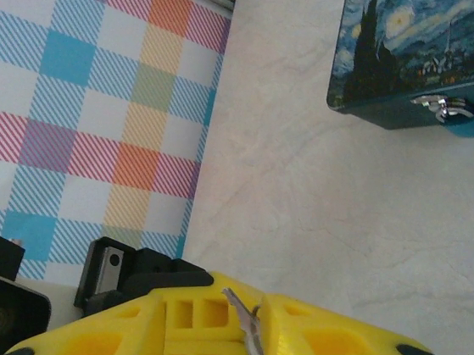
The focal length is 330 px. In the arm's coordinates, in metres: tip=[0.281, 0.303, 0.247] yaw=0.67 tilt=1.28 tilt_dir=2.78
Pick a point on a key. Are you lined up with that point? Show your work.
Key: at (246, 329)
Spot straight below the gripper: right of the picture
Offset right in the picture ≈ -0.010 m
Offset up in the picture ≈ -0.003 m
Picture right, in the arm's axes = (cos(yaw), sin(yaw)) = (cos(0.67), sin(0.67)) = (0.784, 0.621)
Picture up, in the arm's axes = (-sin(yaw), cos(yaw)) = (-0.621, 0.784)
Move = offset right × picture right + offset up × picture up = -0.010 × (0.784, 0.621) + (-0.003) × (-0.621, 0.784) = (-0.006, -0.009) m
Goal = tip + move = (0.281, 0.303) + (-0.006, -0.009) = (0.275, 0.294) m
Length of the move = √((-0.006)² + (-0.009)²) = 0.011 m
Lined up (within 0.02 m)? 0.011 < 0.02, so yes
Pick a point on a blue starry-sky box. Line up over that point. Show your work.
Blue starry-sky box: at (405, 49)
Spot straight below the gripper: right of the picture
Offset right in the picture ≈ 0.014 m (as if seen from straight overhead; perspective puts the point's pixel left of the landing spot)
Offset up in the picture ≈ 0.185 m
Picture right, in the arm's axes = (cos(yaw), sin(yaw)) = (cos(0.67), sin(0.67)) = (0.784, 0.621)
Picture up, in the arm's axes = (-sin(yaw), cos(yaw)) = (-0.621, 0.784)
Move = offset right × picture right + offset up × picture up = 0.014 × (0.784, 0.621) + 0.185 × (-0.621, 0.784) = (-0.104, 0.154) m
Goal = tip + move = (0.281, 0.303) + (-0.104, 0.154) = (0.177, 0.457) m
Length of the move = √((-0.104)² + 0.154²) = 0.186 m
Lined up before moving (within 0.02 m)? 0.186 ≥ 0.02, so no
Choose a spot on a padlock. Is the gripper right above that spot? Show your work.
Padlock: at (458, 121)
Spot straight below the gripper: right of the picture
Offset right in the picture ≈ 0.009 m (as if seen from straight overhead; perspective puts the point's pixel left of the landing spot)
Offset up in the picture ≈ 0.142 m
Picture right, in the arm's axes = (cos(yaw), sin(yaw)) = (cos(0.67), sin(0.67)) = (0.784, 0.621)
Picture up, in the arm's axes = (-sin(yaw), cos(yaw)) = (-0.621, 0.784)
Move = offset right × picture right + offset up × picture up = 0.009 × (0.784, 0.621) + 0.142 × (-0.621, 0.784) = (-0.081, 0.117) m
Goal = tip + move = (0.281, 0.303) + (-0.081, 0.117) = (0.200, 0.420) m
Length of the move = √((-0.081)² + 0.117²) = 0.142 m
Lined up (within 0.02 m)? 0.142 ≥ 0.02, so no
